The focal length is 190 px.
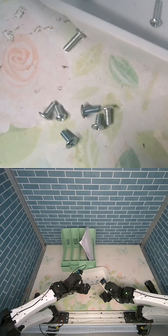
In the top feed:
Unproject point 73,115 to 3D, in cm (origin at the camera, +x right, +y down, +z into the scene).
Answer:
(-0.8, 2.8, 18.3)

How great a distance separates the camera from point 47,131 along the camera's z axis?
18.9 centimetres

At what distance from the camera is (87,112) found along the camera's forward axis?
17.5cm

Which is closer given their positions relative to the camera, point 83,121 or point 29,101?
point 83,121

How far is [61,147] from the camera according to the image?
181 mm

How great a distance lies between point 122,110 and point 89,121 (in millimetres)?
33

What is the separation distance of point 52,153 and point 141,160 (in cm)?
8.3

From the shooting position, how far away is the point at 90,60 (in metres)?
0.19

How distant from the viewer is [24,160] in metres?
0.19

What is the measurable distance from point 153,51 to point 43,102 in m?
0.13

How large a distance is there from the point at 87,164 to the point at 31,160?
0.177 ft

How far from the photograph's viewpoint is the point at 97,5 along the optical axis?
194 mm

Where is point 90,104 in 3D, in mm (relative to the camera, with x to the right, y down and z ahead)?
(7, 19, 179)

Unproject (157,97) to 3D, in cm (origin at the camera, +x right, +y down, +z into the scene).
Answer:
(6.6, 1.1, 15.8)

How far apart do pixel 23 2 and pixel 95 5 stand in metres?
0.08

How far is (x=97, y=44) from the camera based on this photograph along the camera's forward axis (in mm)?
189

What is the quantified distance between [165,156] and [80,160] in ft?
0.25

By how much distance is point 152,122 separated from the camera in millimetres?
156

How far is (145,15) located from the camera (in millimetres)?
175

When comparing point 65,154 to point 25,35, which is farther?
point 25,35

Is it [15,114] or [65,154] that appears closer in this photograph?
[65,154]
